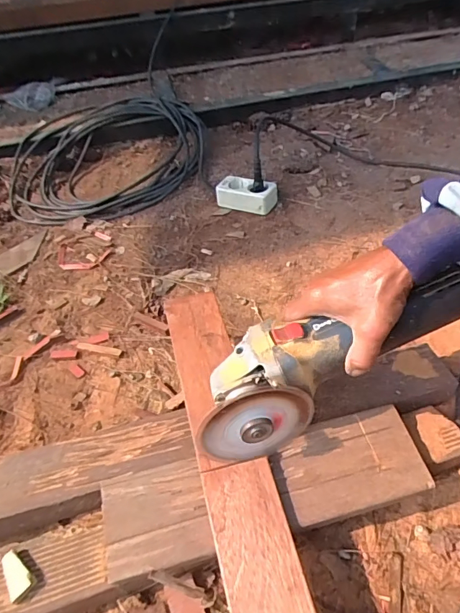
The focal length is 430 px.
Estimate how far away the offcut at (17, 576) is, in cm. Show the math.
Edge pixels: (11, 549), (23, 598)
Actual size: about 4.4 cm
Apparent size = sqrt((23 - 11)^2 + (598 - 549)^2) = 50 px
Depth = focal length * actual size / apparent size = 430 * 4.4 / 50 = 37.8 cm
